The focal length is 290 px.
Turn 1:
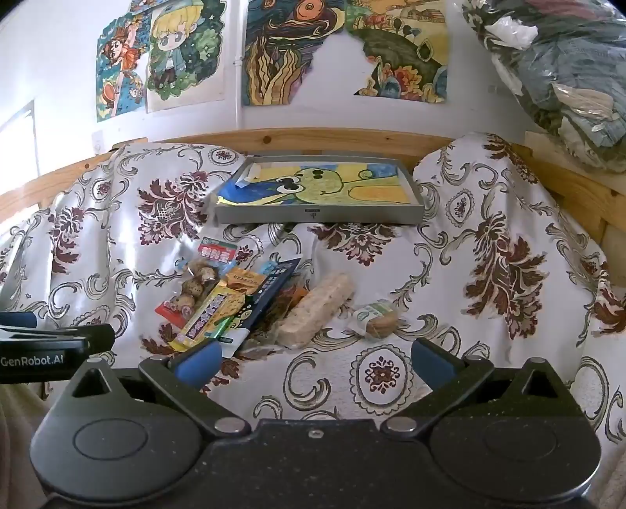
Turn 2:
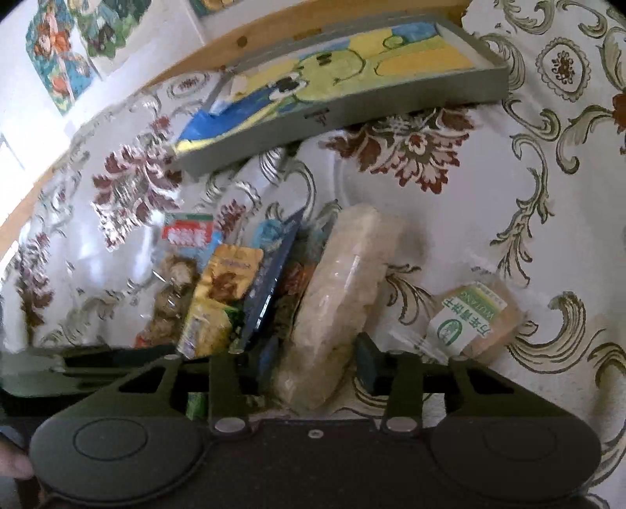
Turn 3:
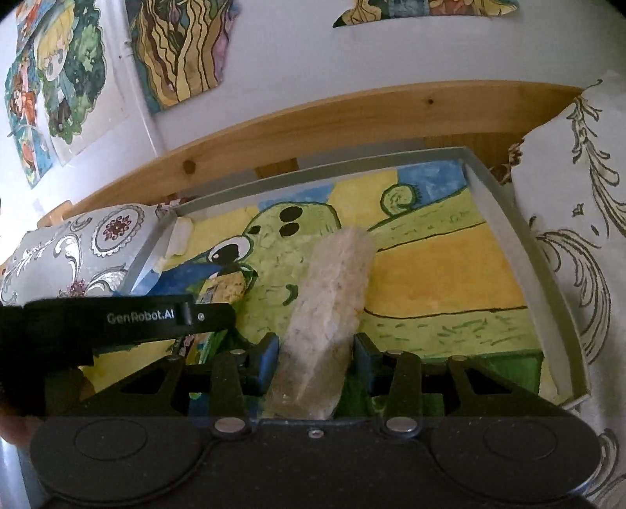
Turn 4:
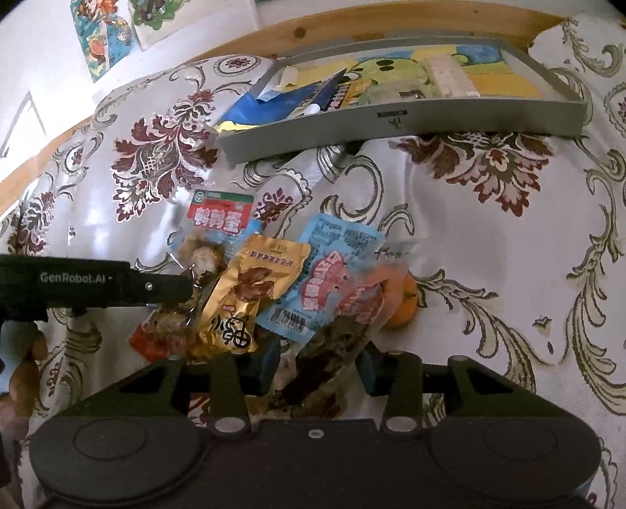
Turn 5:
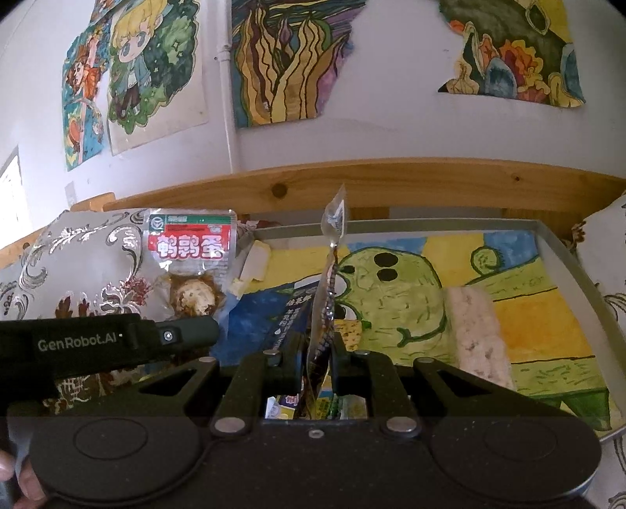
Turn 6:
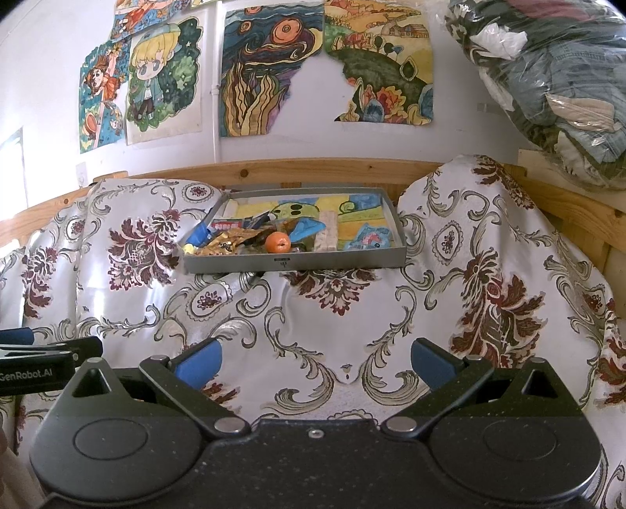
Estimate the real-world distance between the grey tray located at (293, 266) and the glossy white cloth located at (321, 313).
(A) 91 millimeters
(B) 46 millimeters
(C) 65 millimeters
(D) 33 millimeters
(A)
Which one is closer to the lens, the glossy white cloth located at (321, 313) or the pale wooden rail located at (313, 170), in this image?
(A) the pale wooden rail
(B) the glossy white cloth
(B)
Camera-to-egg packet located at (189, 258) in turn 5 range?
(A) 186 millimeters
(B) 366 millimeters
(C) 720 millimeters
(A)
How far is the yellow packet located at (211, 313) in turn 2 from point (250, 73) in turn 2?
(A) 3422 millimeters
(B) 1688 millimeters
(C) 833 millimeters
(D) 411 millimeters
(D)
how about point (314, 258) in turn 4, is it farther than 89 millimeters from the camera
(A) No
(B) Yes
(B)
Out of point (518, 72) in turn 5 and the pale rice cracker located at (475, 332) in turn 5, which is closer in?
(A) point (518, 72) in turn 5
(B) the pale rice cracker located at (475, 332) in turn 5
(B)
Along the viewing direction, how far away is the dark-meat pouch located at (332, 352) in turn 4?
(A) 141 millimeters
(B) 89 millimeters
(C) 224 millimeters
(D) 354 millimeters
(A)
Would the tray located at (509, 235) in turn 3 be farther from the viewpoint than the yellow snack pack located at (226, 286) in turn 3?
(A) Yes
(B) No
(B)
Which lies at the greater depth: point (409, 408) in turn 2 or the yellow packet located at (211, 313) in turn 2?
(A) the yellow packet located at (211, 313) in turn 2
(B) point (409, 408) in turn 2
(A)
